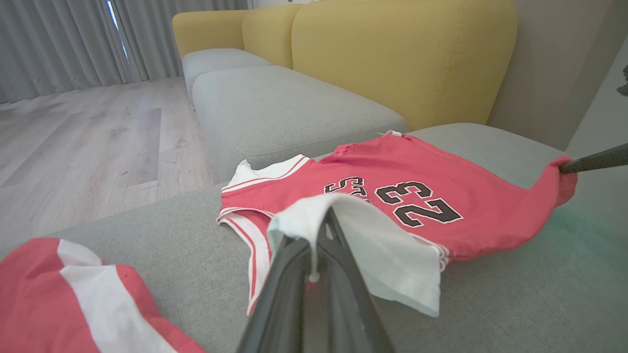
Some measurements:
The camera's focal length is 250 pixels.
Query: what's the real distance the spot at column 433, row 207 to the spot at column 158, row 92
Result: Approximately 2.80 meters.
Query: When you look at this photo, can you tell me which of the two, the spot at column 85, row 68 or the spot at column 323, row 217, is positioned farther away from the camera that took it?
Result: The spot at column 85, row 68.
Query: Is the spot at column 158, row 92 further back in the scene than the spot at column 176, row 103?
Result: Yep.
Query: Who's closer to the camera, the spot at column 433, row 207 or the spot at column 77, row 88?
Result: The spot at column 433, row 207.
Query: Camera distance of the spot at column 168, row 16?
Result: Approximately 2.77 meters.
